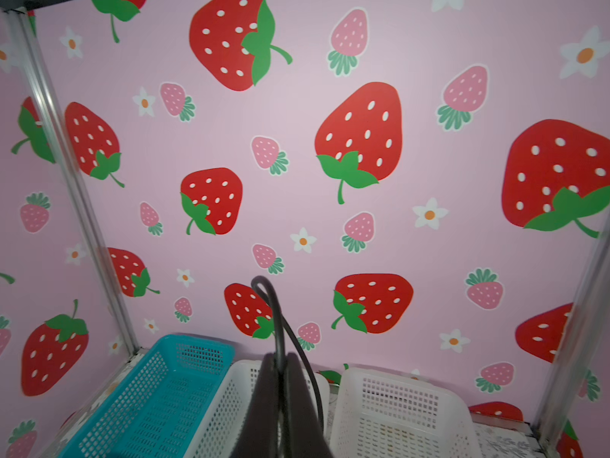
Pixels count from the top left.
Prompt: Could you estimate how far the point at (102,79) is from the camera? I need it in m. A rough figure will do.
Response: Around 0.57 m.

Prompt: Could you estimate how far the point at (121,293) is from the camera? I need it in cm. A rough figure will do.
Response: Around 82 cm.

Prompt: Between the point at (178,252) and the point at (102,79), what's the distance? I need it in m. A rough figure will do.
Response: Around 0.45 m.

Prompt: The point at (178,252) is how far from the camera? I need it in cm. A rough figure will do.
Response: Around 72 cm.

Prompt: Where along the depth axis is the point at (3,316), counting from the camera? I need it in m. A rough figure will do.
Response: Around 0.54 m.

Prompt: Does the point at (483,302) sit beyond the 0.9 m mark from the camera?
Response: No.

